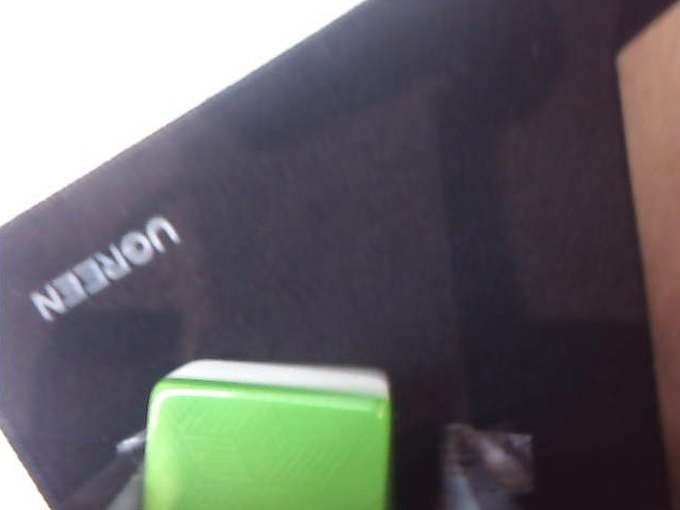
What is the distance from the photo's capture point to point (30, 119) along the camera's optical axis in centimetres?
11.5

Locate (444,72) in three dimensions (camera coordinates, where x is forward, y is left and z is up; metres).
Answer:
(0.106, -0.023, 0.040)

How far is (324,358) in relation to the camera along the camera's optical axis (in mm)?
108

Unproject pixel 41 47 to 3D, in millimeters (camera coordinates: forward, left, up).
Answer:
(115, 69, 48)

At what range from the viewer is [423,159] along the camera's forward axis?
107 millimetres

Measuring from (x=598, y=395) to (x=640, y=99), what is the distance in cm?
6.3

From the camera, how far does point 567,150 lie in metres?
0.105

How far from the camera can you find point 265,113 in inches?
4.28

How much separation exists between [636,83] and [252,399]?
3.91 inches

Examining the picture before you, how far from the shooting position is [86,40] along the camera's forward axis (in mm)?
114

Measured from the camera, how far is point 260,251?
0.109 metres

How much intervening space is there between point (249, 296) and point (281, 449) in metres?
0.036

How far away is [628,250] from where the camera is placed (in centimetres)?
10.3

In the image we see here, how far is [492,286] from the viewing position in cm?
10.6

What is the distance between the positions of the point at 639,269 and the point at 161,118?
109mm

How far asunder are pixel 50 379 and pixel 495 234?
10.4cm

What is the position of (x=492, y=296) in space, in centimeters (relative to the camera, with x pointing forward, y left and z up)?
(10.6, -3.3, -0.9)

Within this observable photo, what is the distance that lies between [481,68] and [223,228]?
0.218ft
